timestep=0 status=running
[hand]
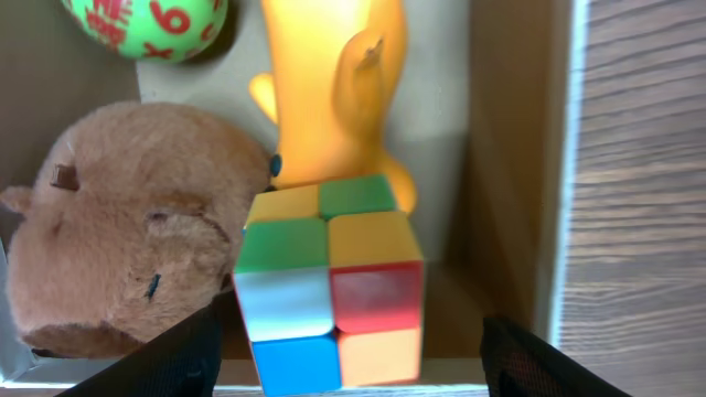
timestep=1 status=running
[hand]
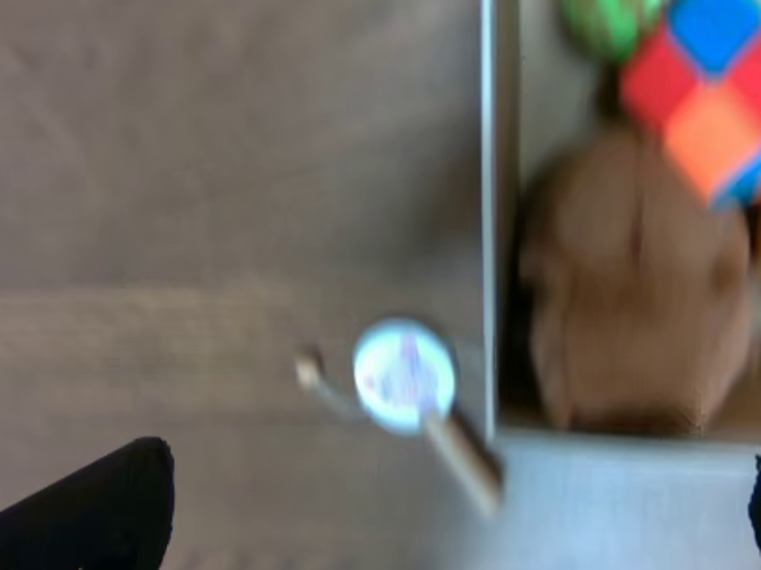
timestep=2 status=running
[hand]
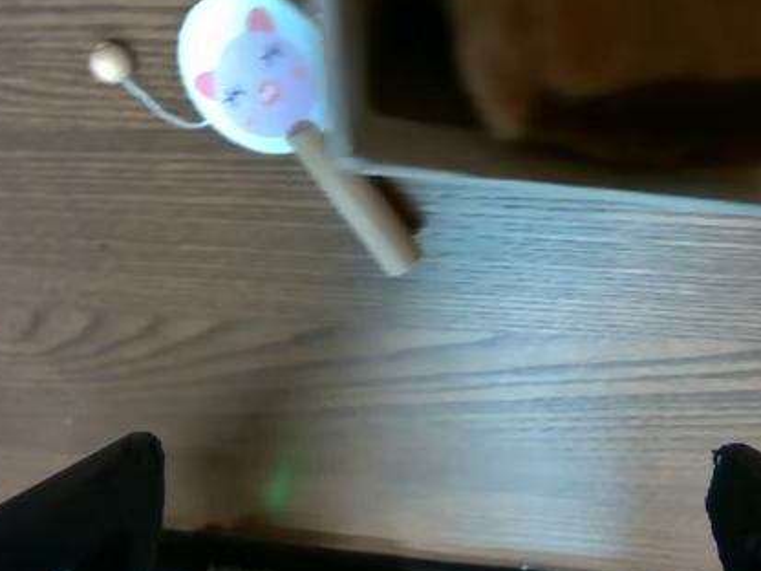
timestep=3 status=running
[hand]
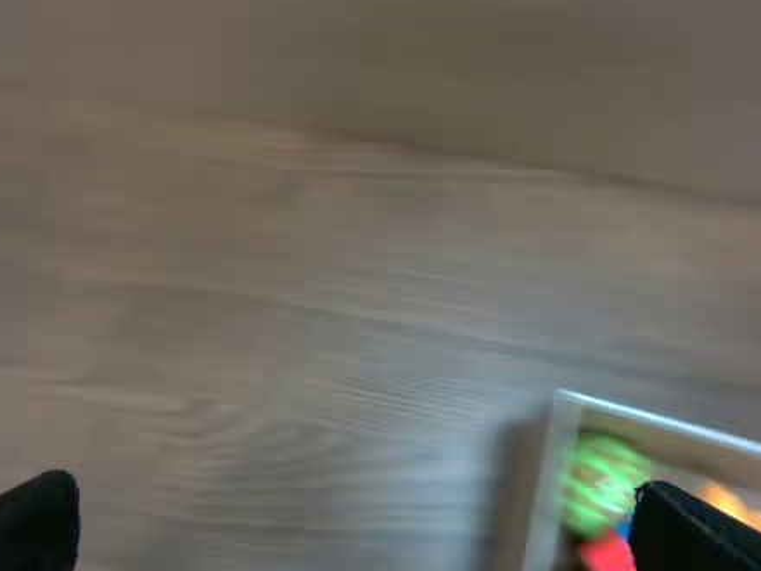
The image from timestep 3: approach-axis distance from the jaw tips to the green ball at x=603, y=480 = 18.3 cm
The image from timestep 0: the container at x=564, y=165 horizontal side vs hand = right
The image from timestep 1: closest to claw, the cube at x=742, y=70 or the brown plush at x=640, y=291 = the brown plush
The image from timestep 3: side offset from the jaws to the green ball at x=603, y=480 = right 14.4 cm
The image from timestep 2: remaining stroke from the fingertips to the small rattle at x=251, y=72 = 10.9 cm
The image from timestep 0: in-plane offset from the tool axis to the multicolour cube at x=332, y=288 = left 0.5 cm; up 1.2 cm
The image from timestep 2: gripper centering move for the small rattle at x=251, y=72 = left 5.6 cm; up 4.4 cm
